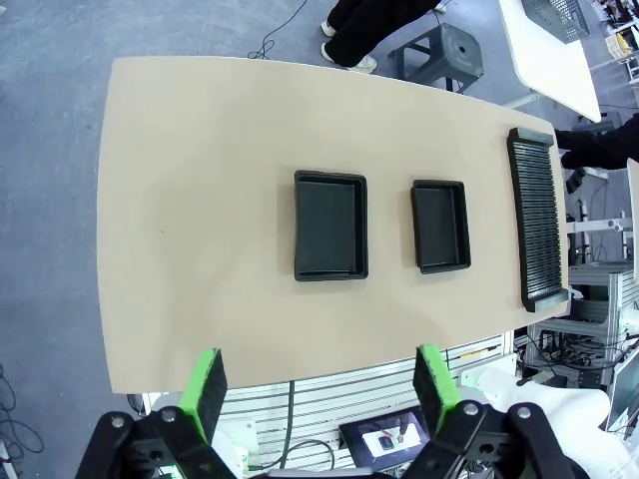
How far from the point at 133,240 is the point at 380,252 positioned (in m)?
0.452

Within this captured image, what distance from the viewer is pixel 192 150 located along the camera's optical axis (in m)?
0.571

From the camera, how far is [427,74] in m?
1.516

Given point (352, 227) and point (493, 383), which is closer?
point (352, 227)

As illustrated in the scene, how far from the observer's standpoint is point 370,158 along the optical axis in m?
0.689

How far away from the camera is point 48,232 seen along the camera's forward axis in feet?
3.850

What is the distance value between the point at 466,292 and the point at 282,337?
1.416 ft

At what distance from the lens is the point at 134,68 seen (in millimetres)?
532

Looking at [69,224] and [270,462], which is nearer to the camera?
[270,462]

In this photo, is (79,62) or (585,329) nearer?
(79,62)

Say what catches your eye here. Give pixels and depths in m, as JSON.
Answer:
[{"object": "long black ribbed rack", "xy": [539, 231], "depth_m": 0.845}]

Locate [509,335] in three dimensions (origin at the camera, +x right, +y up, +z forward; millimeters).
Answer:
(601, -293, 1008)

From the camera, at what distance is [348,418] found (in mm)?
811

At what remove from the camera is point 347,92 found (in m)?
0.677

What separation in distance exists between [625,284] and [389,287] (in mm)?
1643

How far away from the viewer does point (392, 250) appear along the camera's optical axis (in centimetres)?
70.2

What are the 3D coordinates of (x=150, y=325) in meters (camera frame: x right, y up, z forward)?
(-0.282, -0.136, 0.539)

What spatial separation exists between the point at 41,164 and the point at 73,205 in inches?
9.86
